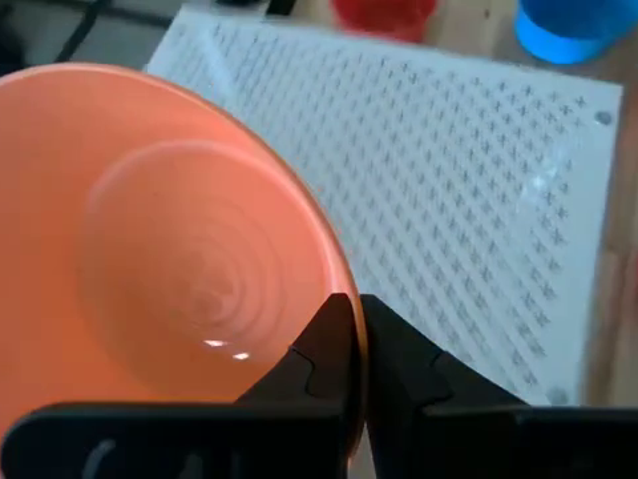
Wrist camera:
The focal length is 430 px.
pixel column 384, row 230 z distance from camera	11.1 inches
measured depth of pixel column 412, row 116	12.2 inches
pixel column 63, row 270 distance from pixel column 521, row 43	20.2 inches
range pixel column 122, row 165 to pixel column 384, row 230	7.2 inches
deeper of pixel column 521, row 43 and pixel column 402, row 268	pixel column 521, row 43
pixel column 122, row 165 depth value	5.1 inches
